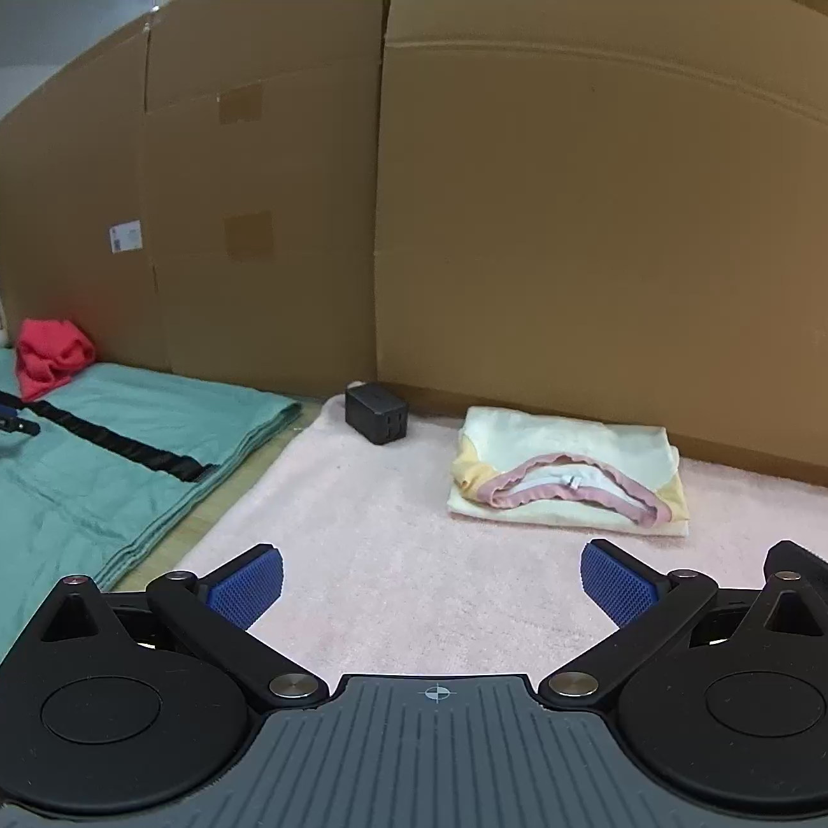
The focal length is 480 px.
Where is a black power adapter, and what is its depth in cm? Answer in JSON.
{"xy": [376, 414], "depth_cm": 45.5}
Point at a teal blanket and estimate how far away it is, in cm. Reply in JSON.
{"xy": [64, 472], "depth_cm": 40.2}
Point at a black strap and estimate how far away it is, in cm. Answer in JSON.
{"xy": [121, 443], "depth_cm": 45.3}
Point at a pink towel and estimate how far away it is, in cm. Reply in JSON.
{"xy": [389, 574], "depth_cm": 32.6}
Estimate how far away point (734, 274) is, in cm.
34.1
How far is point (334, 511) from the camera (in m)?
0.381
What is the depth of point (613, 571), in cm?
11.9
